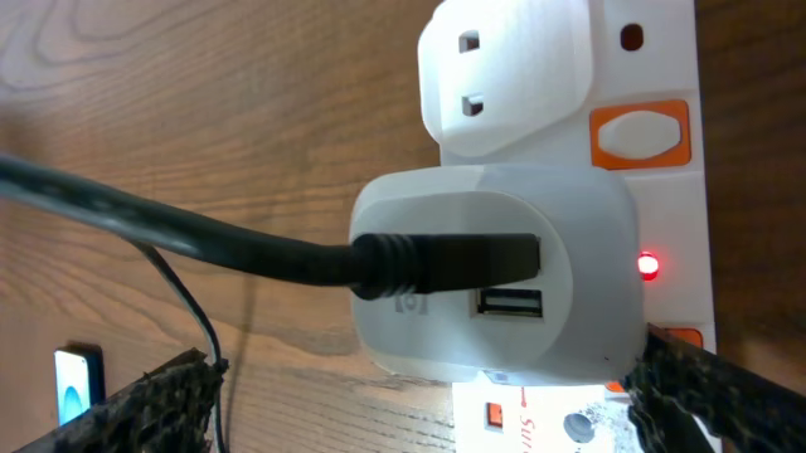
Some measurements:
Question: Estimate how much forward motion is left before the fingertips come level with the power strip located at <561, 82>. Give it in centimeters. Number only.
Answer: 3.5

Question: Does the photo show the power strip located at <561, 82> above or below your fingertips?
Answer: above

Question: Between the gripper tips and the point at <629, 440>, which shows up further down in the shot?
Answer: the point at <629, 440>

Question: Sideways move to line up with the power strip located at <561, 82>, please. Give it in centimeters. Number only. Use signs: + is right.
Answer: +4.0

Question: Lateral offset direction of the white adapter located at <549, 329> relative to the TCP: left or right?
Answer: right

